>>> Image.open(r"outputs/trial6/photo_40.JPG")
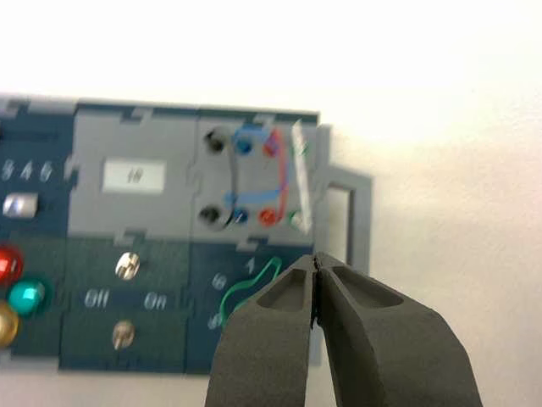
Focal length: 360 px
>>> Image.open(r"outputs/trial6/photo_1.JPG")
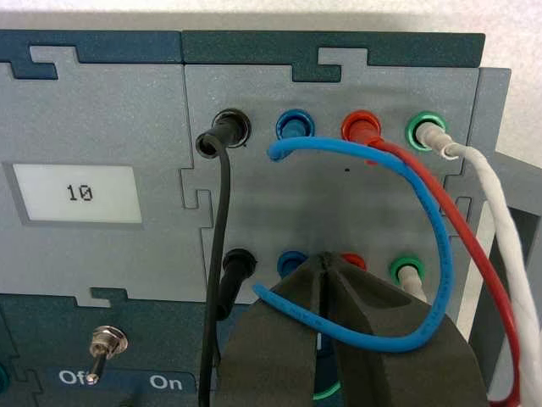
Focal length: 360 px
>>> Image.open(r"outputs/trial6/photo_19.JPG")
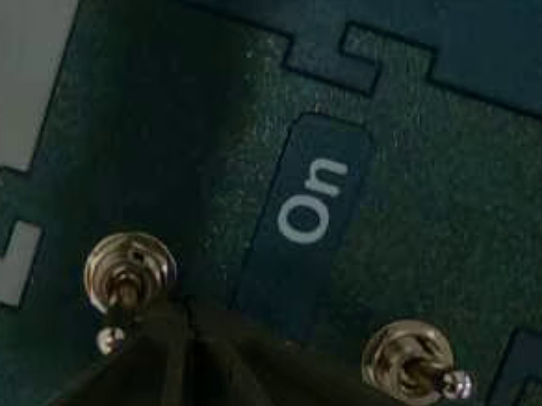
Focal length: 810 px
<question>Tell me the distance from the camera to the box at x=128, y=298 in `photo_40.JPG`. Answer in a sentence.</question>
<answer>The box at x=128, y=298 in `photo_40.JPG` has a depth from the camera of 29.8 centimeters.</answer>
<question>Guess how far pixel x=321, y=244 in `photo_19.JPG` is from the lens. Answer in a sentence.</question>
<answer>The camera is separated from pixel x=321, y=244 in `photo_19.JPG` by 15.0 centimeters.</answer>
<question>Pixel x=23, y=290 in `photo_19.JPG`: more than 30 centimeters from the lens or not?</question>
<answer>Nope</answer>
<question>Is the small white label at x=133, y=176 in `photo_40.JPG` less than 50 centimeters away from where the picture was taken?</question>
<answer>Yep</answer>
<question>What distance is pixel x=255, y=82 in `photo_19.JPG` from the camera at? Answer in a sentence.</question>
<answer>Relative to the camera, pixel x=255, y=82 in `photo_19.JPG` sits at a depth of 14.3 centimeters.</answer>
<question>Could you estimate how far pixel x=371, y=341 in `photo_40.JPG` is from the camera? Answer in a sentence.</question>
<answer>The camera depth at pixel x=371, y=341 in `photo_40.JPG` is 7.3 centimeters.</answer>
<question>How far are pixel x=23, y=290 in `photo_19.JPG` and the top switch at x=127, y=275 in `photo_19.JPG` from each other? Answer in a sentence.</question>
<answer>Going straight from pixel x=23, y=290 in `photo_19.JPG` to the top switch at x=127, y=275 in `photo_19.JPG` covers 2.0 centimeters.</answer>
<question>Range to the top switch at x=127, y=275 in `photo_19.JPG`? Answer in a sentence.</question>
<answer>Seen from the camera, the top switch at x=127, y=275 in `photo_19.JPG` lies at a depth of 14.4 centimeters.</answer>
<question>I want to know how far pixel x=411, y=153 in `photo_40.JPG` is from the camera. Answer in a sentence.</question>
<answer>The depth of pixel x=411, y=153 in `photo_40.JPG` is 38.3 centimeters.</answer>
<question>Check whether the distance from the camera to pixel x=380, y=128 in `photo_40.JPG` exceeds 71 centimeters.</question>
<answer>Nope</answer>
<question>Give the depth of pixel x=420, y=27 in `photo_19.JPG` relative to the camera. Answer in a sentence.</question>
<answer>Relative to the camera, pixel x=420, y=27 in `photo_19.JPG` sits at a depth of 14.6 centimeters.</answer>
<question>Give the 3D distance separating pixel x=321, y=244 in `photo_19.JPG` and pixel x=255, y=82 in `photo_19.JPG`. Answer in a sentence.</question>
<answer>Pixel x=321, y=244 in `photo_19.JPG` and pixel x=255, y=82 in `photo_19.JPG` sit about 3.2 centimeters from each other.</answer>
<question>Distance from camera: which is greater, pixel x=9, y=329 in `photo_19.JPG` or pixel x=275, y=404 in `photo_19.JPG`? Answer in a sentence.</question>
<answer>Comparing how far pixel x=9, y=329 in `photo_19.JPG` and pixel x=275, y=404 in `photo_19.JPG` are from the camera, the farther is pixel x=9, y=329 in `photo_19.JPG`.</answer>
